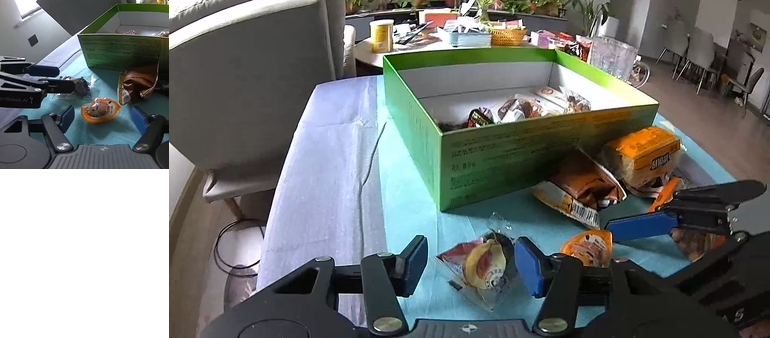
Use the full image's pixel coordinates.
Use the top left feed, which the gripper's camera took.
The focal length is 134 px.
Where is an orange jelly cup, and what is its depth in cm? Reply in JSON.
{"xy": [100, 112], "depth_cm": 14.0}
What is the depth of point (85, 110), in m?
0.14
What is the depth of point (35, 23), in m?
1.05
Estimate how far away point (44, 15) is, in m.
1.11
